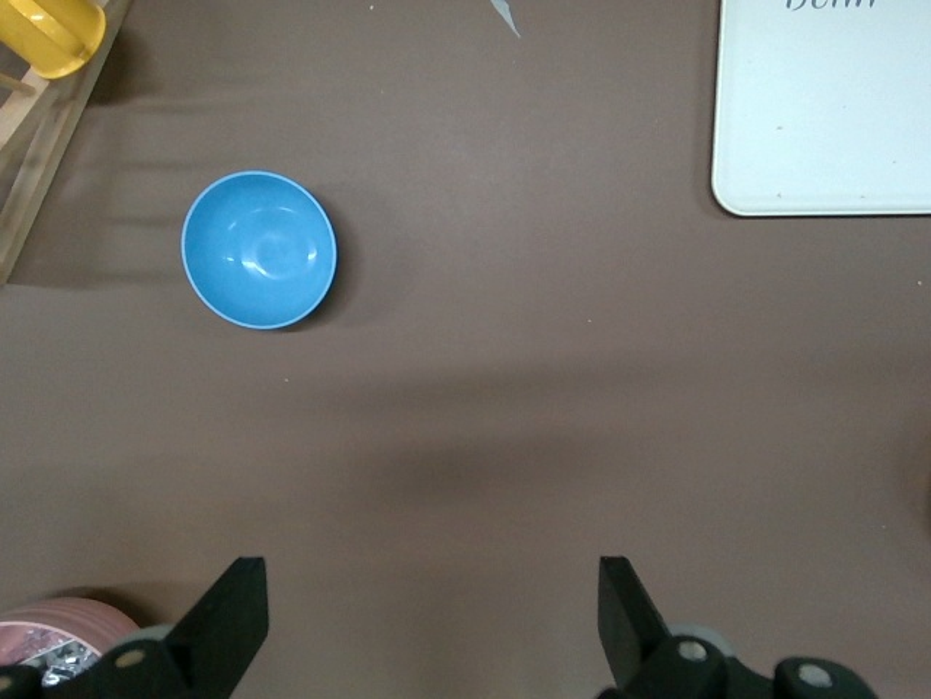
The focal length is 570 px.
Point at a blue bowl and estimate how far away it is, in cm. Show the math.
Location: (256, 236)
Opposite edges: (259, 171), (259, 328)
Apparent size = 328 − 171 = 157 px
Physical size ≈ 13.5 cm
Depth = focal length × physical size ÷ apparent size = 570 × 13.5 ÷ 157 = 49.0 cm
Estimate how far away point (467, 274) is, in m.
0.536
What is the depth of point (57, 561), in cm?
58.9
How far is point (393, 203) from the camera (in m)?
0.526
